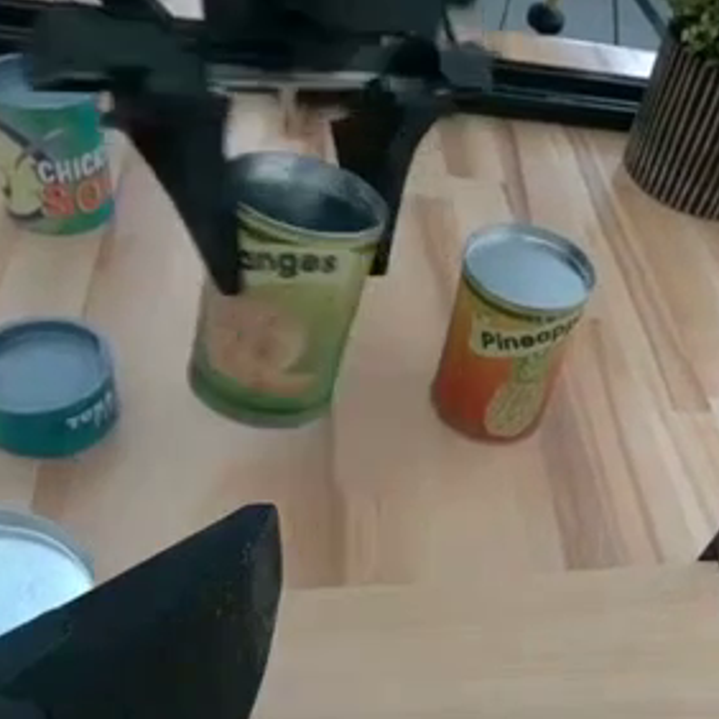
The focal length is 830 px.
Q: Which way across the photo must the green-labelled can at [42, 391] be dragged so that it reaches the orange-sided can at [529, 271]? Answer right or left. Return JSON.
A: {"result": "right"}
Q: The orange-sided can at [529, 271] wider than 10 cm? Return JSON.
A: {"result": false}
Q: Using the orange-sided can at [529, 271] as the anchor, which vertical direction in the image is the green-labelled can at [42, 391]? Answer up or down. Return JSON.
A: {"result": "down"}
